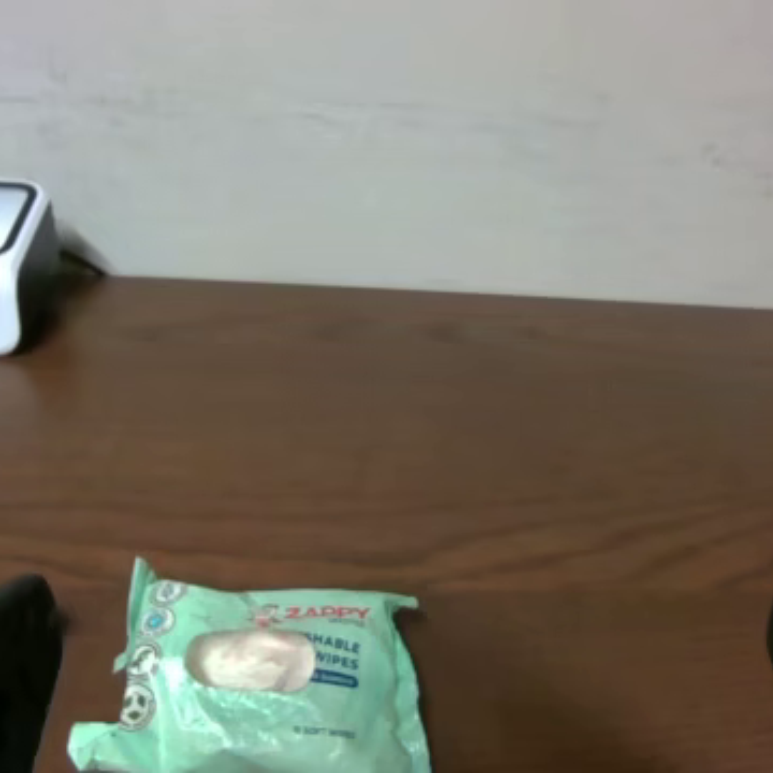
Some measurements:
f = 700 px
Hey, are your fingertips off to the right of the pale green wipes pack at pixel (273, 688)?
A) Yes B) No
A
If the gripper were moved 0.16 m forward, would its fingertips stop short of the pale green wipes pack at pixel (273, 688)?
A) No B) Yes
A
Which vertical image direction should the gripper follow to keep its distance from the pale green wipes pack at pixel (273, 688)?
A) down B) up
B
